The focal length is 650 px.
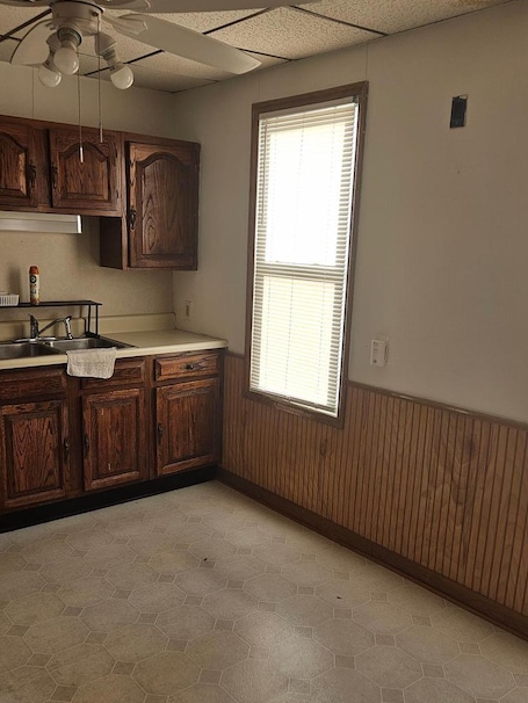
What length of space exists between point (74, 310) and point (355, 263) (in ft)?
6.34

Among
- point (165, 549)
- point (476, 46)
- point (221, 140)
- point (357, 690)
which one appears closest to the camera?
point (357, 690)

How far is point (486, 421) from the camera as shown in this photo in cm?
276

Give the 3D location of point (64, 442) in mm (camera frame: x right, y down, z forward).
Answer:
(-1125, 515, 3594)

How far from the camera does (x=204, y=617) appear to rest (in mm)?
2714

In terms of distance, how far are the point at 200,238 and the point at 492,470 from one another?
2.46 meters

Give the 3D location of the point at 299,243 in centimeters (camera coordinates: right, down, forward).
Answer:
(20, -59, 359)

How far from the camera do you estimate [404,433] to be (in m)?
3.10

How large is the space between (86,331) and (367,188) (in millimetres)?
2062

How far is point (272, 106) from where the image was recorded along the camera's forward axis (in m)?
3.67

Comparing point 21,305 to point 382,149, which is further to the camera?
point 21,305

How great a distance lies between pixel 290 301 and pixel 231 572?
1518 mm

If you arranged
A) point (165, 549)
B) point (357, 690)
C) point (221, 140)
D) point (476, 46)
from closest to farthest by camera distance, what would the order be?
point (357, 690), point (476, 46), point (165, 549), point (221, 140)

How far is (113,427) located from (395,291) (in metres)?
1.81

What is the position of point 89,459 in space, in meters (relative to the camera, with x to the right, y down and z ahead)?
(-1.01, 0.63, 3.70)

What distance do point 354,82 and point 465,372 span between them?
4.99 ft

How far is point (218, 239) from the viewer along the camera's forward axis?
4.17m

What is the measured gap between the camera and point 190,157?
13.8ft

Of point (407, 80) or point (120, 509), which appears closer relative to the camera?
point (407, 80)

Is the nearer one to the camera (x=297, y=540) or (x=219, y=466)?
(x=297, y=540)

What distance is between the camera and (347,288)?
11.0ft

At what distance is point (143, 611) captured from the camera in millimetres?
2740

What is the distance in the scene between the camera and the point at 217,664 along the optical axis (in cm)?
241
